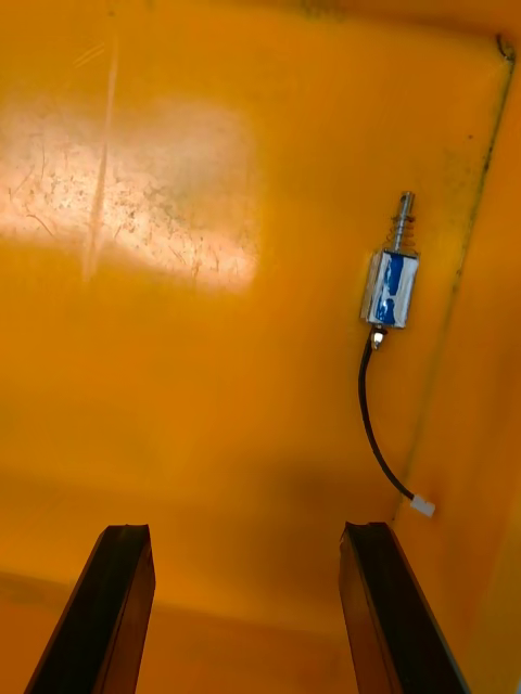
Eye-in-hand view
Question: How far does the spot at x=461, y=232 lie from the point of view of this shot?
[1] 6.8 inches
[2] 13.5 inches
Answer: [1] 6.8 inches

Question: Distance between the spot at x=186, y=256 and the spot at x=428, y=223 please
[1] 1.7 inches
[2] 4.0 inches
[3] 2.6 inches
Answer: [2] 4.0 inches

Question: Distance between the spot at x=334, y=485 and the spot at x=461, y=232 please
[1] 4.8 inches
[2] 7.6 inches
[3] 12.0 inches
Answer: [1] 4.8 inches

Question: distance from the spot at x=396, y=433 to the spot at x=121, y=171?
[1] 6.4 inches
[2] 11.8 inches
[3] 1.9 inches
[4] 3.5 inches
Answer: [1] 6.4 inches

Question: Please report the distance between the lens and the spot at x=102, y=206.
[1] 10.4 inches
[2] 7.0 inches
Answer: [2] 7.0 inches

